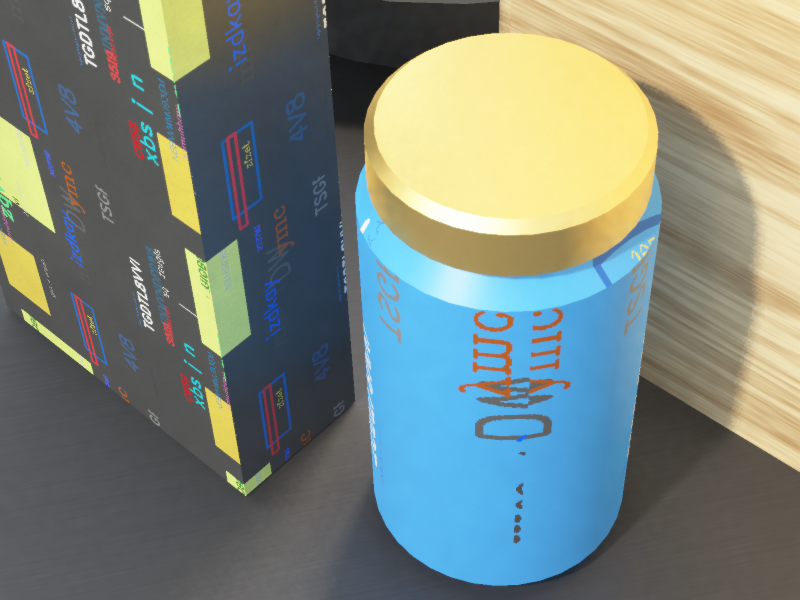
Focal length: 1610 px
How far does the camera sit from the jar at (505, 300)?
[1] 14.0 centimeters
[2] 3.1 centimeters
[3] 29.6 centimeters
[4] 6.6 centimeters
[3] 29.6 centimeters
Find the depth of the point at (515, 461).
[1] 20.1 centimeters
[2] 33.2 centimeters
[2] 33.2 centimeters
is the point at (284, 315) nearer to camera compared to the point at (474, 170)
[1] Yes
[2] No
[2] No
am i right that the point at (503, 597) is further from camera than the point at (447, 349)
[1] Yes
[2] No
[1] Yes
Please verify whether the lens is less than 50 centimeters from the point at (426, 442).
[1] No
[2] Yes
[2] Yes
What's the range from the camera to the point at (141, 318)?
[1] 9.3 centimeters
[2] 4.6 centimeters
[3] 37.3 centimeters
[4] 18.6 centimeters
[3] 37.3 centimeters
